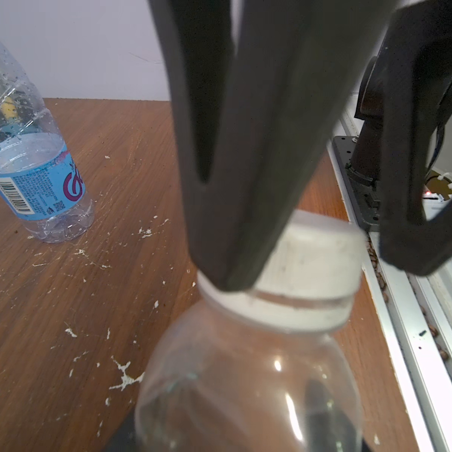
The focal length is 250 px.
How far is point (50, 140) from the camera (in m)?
0.220
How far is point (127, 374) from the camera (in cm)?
18.9
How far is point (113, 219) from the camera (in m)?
0.303
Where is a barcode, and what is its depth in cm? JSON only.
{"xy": [4, 182], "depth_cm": 21.4}
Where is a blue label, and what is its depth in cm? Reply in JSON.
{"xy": [44, 190], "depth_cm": 23.0}
